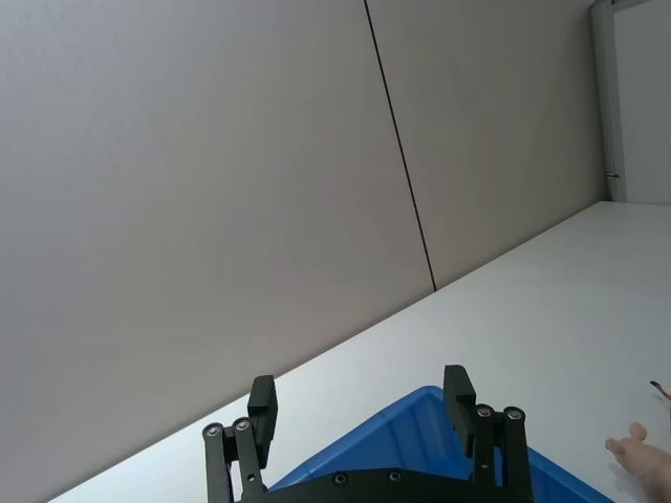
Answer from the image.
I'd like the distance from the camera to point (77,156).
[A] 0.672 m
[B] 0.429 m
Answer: [B]
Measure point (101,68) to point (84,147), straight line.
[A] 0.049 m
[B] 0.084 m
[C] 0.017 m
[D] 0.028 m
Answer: [B]
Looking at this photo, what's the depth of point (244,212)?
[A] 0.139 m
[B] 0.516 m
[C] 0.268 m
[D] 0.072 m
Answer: [B]
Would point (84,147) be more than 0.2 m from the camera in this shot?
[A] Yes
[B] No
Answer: [A]
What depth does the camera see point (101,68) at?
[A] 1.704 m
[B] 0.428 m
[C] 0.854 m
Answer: [B]
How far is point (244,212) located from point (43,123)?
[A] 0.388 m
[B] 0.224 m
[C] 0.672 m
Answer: [B]
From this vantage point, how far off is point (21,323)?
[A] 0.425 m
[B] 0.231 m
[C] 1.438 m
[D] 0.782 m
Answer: [A]
